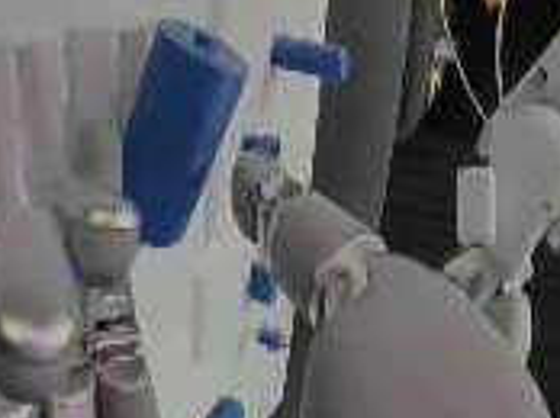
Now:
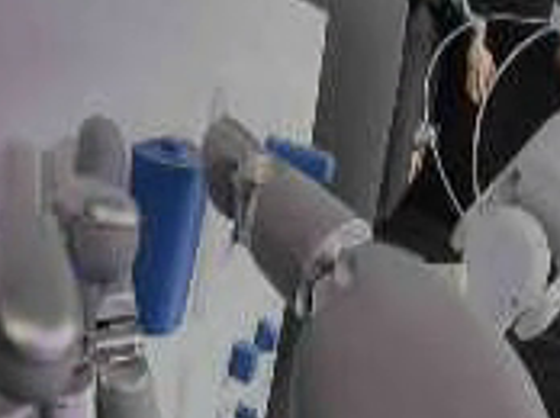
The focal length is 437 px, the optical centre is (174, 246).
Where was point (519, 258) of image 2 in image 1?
[549, 163]
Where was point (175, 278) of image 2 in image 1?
[191, 181]
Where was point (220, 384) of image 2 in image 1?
[241, 306]
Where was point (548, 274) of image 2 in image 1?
out of view
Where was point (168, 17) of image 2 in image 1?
out of view
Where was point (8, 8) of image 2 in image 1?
out of view
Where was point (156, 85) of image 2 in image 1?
out of view
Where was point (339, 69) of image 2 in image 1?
out of view
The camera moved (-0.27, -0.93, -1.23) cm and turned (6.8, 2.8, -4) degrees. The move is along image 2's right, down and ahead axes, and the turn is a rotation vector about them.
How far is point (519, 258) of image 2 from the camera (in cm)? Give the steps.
In image 1: (549, 163)
Lens distortion: too large to triangulate
Depth by eye: about 30.0 cm
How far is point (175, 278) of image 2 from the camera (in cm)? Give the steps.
In image 1: (191, 181)
Lens distortion: too large to triangulate
Depth by eye: about 16.5 cm
